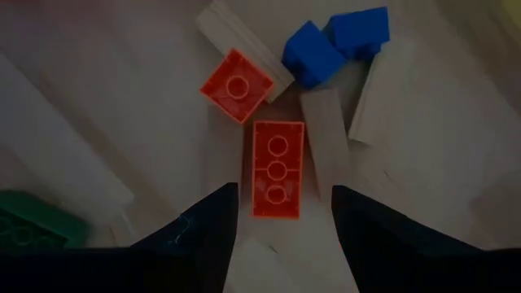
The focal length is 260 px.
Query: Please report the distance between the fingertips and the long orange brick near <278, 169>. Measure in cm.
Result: 6.2 cm.
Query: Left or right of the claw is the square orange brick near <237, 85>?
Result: Left.
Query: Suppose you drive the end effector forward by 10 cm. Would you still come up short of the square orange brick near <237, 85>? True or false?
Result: False.
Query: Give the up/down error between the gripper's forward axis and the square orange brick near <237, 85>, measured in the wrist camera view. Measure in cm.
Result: Up: 3.6 cm.
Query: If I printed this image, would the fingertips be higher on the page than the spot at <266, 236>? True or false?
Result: True.
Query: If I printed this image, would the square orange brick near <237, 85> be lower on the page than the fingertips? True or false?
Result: False.
